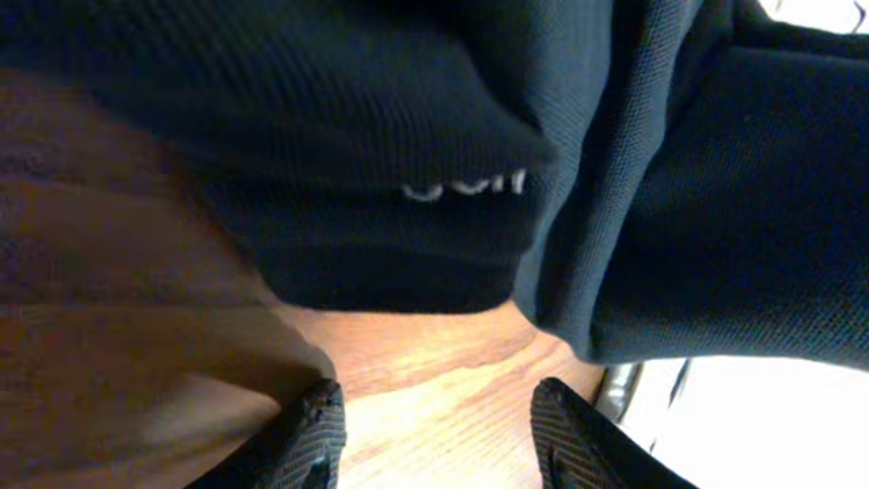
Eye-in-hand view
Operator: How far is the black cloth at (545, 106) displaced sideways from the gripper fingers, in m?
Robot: right: 0.017
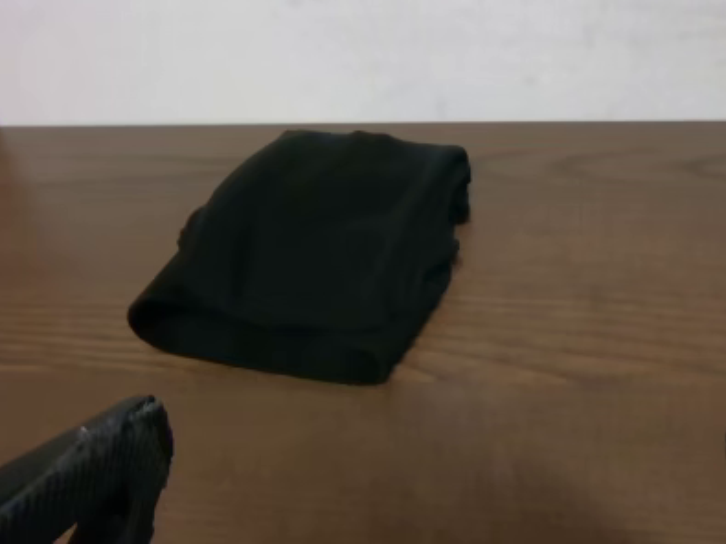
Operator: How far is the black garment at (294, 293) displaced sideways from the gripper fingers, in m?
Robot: left: 0.089
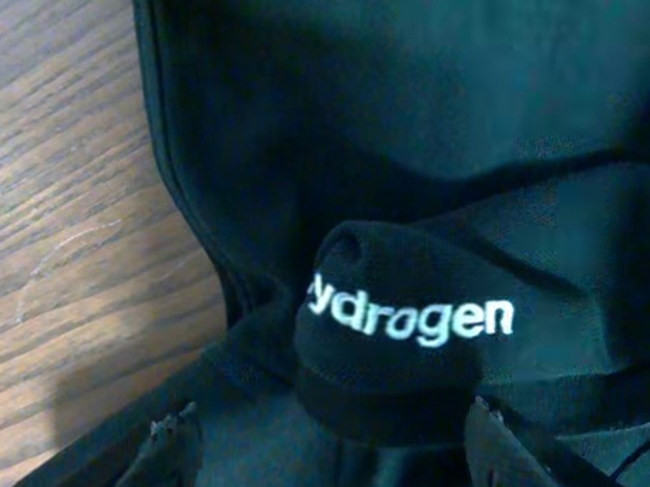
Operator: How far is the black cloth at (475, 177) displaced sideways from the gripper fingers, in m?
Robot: right: 0.039
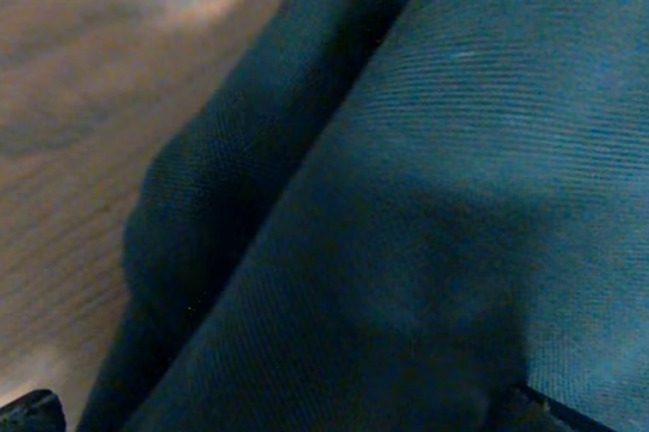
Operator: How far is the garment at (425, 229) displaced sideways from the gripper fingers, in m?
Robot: right: 0.029
